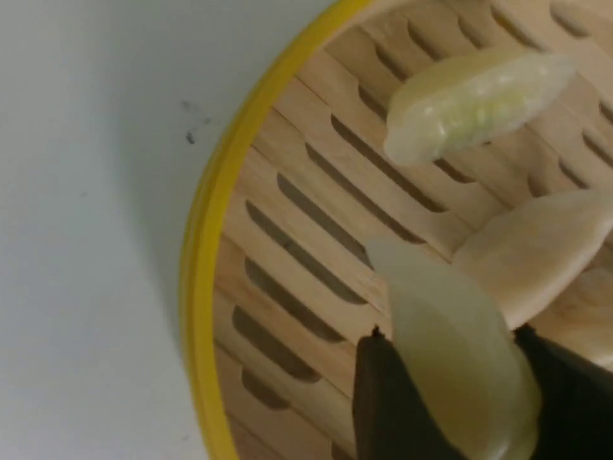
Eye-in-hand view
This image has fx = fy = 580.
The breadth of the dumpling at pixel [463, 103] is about 28 millimetres.
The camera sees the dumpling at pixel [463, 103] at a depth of 173 millimetres.
